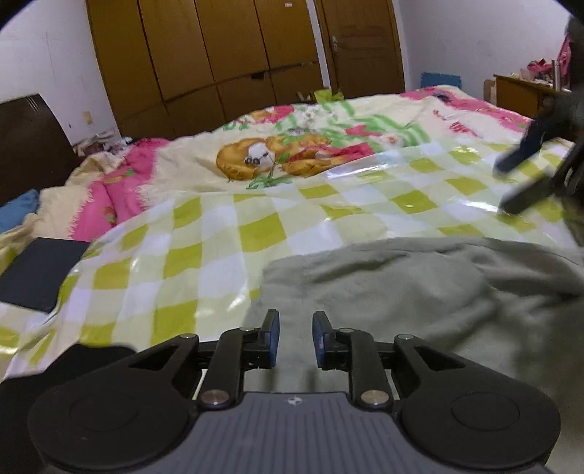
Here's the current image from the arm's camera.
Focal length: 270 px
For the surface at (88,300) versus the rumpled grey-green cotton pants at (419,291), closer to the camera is the rumpled grey-green cotton pants at (419,291).
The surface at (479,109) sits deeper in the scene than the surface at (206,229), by 41.2 cm.
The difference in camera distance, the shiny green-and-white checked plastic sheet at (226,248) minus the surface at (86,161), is -44.4 cm.
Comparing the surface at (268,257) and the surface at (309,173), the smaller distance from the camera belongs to the surface at (268,257).
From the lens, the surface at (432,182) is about 38.7 cm away.
